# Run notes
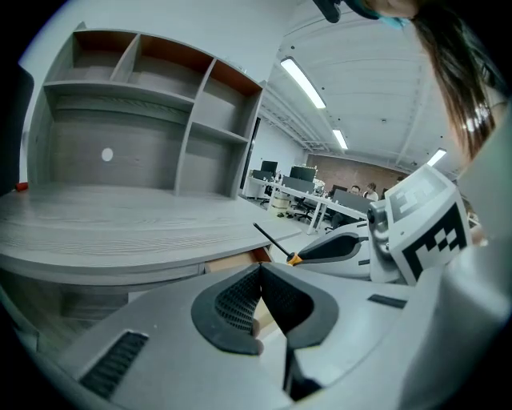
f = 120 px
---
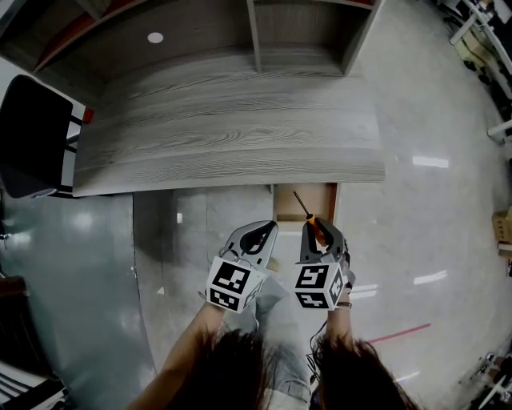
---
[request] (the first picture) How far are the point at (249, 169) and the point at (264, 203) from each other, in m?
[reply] Approximately 1.19 m.
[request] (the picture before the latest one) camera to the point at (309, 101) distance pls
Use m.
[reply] Looks like 2.12 m.
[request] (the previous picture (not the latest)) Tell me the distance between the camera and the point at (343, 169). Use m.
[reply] Close to 4.01 m.
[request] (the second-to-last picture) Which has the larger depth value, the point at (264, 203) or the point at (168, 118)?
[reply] I think the point at (264, 203).
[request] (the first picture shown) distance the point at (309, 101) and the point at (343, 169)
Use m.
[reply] Close to 3.03 m.
